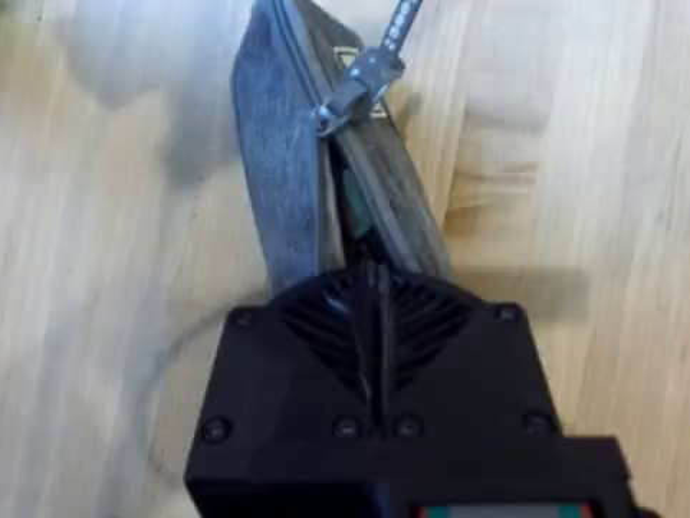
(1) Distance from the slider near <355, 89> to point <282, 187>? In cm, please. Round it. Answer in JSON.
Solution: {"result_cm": 5}
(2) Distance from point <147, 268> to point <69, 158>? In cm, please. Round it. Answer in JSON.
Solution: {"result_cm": 8}
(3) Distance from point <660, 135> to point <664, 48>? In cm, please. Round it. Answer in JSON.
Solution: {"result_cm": 5}
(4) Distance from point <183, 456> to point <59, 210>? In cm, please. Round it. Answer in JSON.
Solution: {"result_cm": 16}
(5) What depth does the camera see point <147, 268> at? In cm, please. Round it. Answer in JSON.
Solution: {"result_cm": 30}
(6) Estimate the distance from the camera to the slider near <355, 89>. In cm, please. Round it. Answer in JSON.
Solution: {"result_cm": 21}
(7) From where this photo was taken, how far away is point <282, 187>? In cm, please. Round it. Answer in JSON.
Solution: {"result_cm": 23}
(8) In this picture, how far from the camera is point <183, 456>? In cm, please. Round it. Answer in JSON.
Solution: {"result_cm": 30}
